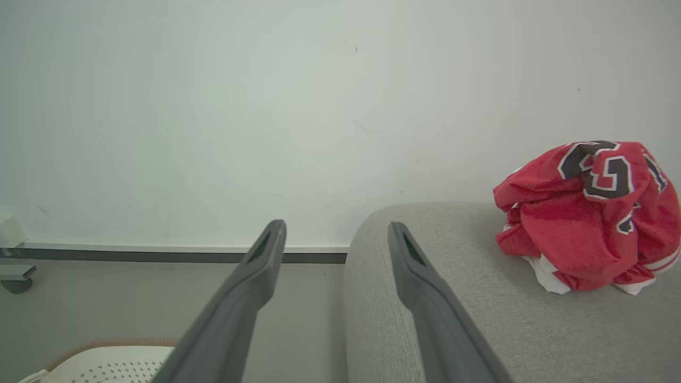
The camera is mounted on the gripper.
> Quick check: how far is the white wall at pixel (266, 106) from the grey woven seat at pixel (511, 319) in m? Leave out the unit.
0.604
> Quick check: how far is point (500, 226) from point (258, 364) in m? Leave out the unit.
0.542
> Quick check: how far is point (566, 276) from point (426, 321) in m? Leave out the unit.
0.286
